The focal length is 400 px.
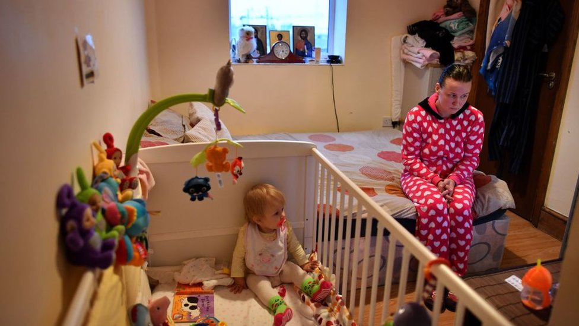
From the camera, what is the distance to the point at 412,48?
3455mm

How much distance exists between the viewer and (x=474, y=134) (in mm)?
2031

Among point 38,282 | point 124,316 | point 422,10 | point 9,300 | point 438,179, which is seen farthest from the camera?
point 422,10

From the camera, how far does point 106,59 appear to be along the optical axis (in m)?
1.38

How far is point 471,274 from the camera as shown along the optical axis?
2.20m

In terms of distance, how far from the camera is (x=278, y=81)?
3.44 m

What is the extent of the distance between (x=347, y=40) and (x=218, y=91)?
2.73 meters

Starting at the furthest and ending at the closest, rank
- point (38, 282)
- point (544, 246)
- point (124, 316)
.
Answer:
point (544, 246) → point (124, 316) → point (38, 282)

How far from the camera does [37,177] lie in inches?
26.8

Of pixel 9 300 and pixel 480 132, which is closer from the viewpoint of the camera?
pixel 9 300

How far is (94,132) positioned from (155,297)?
79 centimetres

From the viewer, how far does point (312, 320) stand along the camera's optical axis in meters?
1.49

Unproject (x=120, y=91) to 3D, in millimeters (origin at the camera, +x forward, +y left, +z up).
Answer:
(1602, 684, 287)

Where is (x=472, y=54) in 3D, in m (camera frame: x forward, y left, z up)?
(3.29, -1.52, 0.90)

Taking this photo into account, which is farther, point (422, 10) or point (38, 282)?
point (422, 10)

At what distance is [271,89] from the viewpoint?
3.45m

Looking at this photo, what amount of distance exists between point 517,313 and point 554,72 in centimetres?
185

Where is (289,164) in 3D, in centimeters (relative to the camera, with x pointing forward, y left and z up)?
(170, 0, -1)

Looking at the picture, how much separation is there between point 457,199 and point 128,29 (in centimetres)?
186

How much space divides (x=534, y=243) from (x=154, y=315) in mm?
2444

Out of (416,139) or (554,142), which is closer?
(416,139)

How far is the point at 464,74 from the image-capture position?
1883 mm

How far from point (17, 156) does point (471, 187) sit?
77.5 inches
